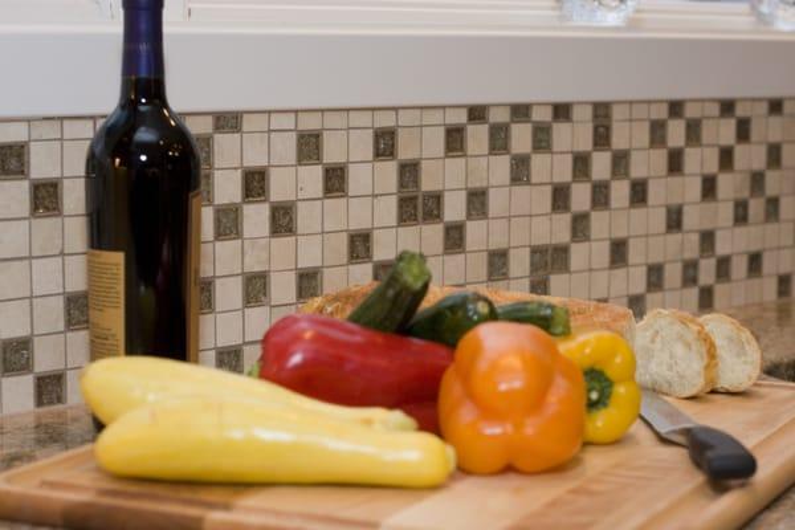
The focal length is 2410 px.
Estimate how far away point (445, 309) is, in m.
1.508
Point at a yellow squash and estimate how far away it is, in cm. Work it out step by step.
Location: (264, 448)
Endpoints: (100, 435), (452, 459)
Size in the image = sqrt((452 - 100)**2 + (459 - 435)**2) = 353 px
Physical size ~ 20.2 cm
Distance = focal length * physical size / size in the image = 2410 * 20.2 / 353 = 137.9 cm
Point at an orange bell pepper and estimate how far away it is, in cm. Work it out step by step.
Location: (512, 400)
Endpoints: (478, 326), (542, 469)
Size in the image = sqrt((542 - 478)**2 + (469 - 326)**2) = 157 px
Physical size ~ 9.3 cm
Distance = focal length * physical size / size in the image = 2410 * 9.3 / 157 = 142.8 cm
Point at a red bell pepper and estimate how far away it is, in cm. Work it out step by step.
Location: (355, 365)
Endpoints: (263, 345), (439, 384)
Size in the image = sqrt((439 - 263)**2 + (384 - 345)**2) = 180 px
Physical size ~ 11.0 cm
Distance = focal length * physical size / size in the image = 2410 * 11.0 / 180 = 147.3 cm
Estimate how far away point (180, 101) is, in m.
1.700
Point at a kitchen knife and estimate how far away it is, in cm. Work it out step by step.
Location: (698, 440)
Endpoints: (641, 402), (750, 476)
Size in the image = sqrt((750 - 641)**2 + (476 - 402)**2) = 132 px
Physical size ~ 8.0 cm
Distance = focal length * physical size / size in the image = 2410 * 8.0 / 132 = 146.1 cm
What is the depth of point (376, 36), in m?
1.818
